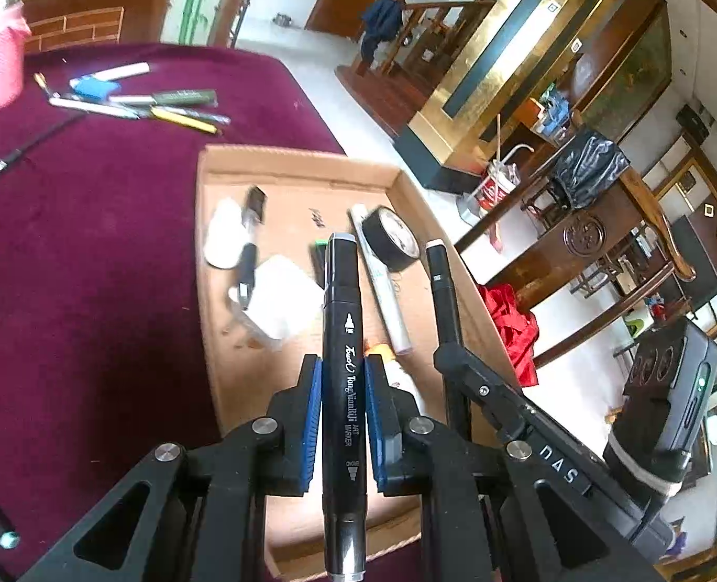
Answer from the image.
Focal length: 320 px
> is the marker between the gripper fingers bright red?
no, it's black
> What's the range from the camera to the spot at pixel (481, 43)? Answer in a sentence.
The spot at pixel (481, 43) sits about 1432 millimeters away.
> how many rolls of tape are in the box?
one
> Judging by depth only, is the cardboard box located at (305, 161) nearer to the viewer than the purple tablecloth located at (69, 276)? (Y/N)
N
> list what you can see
A gripper with a marker, an open box holding a roll of tape and other small items, a cloth-covered table with pens on it, and wooden chairs and a red cloth in the background.
